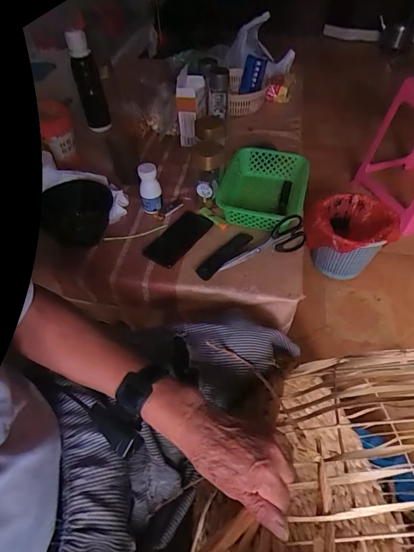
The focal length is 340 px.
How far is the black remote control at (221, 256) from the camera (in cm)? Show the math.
Opposite edges: (198, 276), (250, 234)
True size across the line of sight ≈ 13.6 cm
Apparent size = √((250 − 198)² + (276 − 234)²) = 67 px
Distance from the camera = focal length × true size / apparent size = 340 × 13.6 / 67 = 69.0 cm
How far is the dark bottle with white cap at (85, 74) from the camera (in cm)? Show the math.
Opposite edges: (74, 29), (102, 133)
True size across the line of sight ≈ 30.0 cm
Apparent size = √((102 − 74)² + (133 − 29)²) = 108 px
Distance from the camera = focal length × true size / apparent size = 340 × 30.0 / 108 = 94.4 cm
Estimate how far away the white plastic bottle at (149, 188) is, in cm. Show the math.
Opposite edges: (145, 162), (155, 214)
True size across the line of sight ≈ 11.8 cm
Apparent size = √((155 − 145)² + (214 − 162)²) = 53 px
Distance from the camera = focal length × true size / apparent size = 340 × 11.8 / 53 = 75.7 cm
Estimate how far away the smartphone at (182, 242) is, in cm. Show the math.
Opposite edges: (154, 262), (201, 215)
True size across the line of sight ≈ 14.6 cm
Apparent size = √((201 − 154)² + (262 − 215)²) = 66 px
Distance from the camera = focal length × true size / apparent size = 340 × 14.6 / 66 = 75.2 cm
